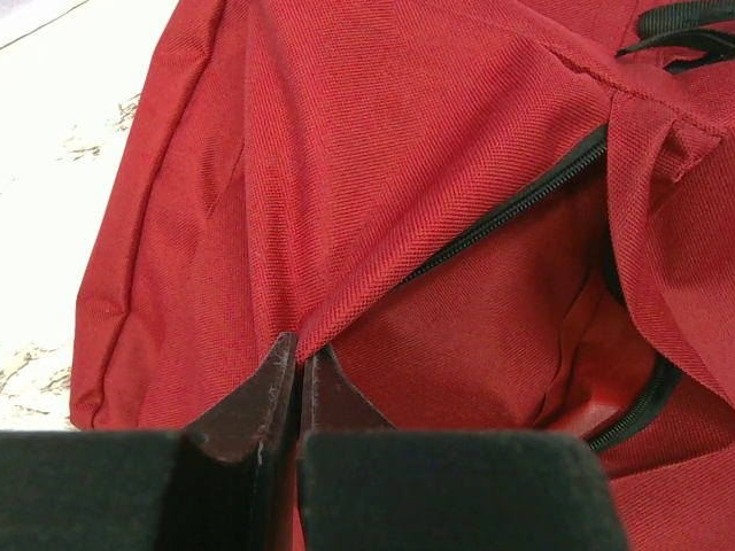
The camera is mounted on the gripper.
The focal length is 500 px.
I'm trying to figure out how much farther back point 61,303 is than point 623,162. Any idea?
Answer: 130 mm
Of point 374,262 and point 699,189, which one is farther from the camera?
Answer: point 699,189
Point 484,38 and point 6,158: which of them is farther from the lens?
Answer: point 6,158
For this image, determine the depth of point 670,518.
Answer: 199 mm
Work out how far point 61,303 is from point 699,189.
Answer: 333 mm
